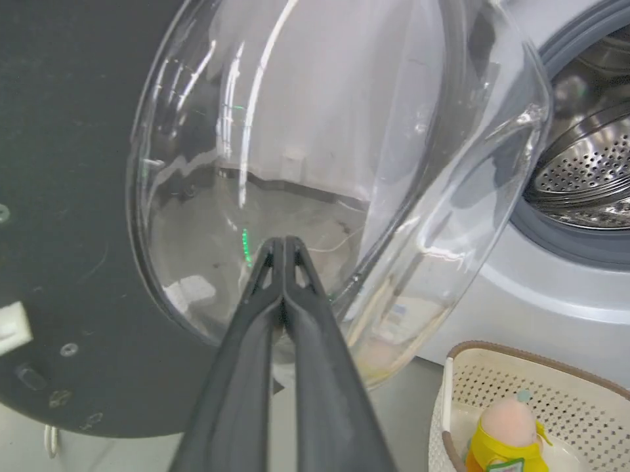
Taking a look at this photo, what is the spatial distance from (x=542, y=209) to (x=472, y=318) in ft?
0.681

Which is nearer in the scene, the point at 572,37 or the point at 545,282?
the point at 572,37

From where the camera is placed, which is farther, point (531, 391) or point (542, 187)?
point (531, 391)

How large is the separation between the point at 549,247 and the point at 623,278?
0.325 feet

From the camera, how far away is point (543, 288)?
49.3 centimetres

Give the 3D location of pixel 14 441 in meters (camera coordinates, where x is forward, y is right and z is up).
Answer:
(0.493, -0.513, -0.355)

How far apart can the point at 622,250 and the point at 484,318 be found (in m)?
0.207

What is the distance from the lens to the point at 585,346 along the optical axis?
1.650ft

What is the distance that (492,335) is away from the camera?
0.558 m

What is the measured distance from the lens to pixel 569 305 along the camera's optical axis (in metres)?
0.483

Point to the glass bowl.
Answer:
[334, 130]

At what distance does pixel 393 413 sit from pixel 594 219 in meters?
0.434

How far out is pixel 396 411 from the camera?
1.901ft

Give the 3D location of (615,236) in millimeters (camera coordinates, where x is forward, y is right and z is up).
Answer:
(445, 405, -1)

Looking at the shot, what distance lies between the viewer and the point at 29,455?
48.0 cm

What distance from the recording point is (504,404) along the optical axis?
47.1 cm

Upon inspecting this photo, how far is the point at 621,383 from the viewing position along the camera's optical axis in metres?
0.510

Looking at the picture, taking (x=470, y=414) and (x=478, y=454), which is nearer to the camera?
(x=478, y=454)

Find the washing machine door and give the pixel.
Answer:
(6, 196)
